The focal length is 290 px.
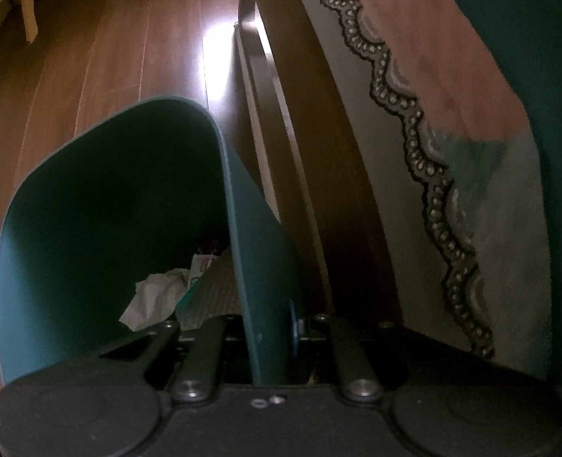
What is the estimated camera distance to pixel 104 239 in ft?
0.695

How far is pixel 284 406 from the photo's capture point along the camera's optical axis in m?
0.052

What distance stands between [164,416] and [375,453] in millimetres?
40

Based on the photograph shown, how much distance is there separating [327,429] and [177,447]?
0.027 meters

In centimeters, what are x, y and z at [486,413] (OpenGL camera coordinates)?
(4.1, -3.7, -3.9)

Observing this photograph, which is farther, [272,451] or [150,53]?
[150,53]

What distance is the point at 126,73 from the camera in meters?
0.466

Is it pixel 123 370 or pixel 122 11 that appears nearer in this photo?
pixel 123 370

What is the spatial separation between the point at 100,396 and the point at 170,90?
54.8cm

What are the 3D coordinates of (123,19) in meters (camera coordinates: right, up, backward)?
(-0.388, 0.512, -0.500)

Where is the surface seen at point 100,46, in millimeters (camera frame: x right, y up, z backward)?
(-407, 409, -468)

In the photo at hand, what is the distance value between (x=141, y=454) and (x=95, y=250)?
0.217 metres

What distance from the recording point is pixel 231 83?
0.503 meters

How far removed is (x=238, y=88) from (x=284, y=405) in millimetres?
546

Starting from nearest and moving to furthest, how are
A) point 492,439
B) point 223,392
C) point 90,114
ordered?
point 492,439
point 223,392
point 90,114

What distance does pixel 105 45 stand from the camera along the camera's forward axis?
472mm

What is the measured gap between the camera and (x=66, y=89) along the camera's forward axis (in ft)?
1.405

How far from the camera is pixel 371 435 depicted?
42 millimetres

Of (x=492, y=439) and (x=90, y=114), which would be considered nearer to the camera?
(x=492, y=439)

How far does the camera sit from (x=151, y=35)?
0.503 meters

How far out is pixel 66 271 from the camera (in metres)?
0.184

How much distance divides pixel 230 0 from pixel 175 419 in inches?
32.93

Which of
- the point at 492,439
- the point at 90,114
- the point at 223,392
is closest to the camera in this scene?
the point at 492,439
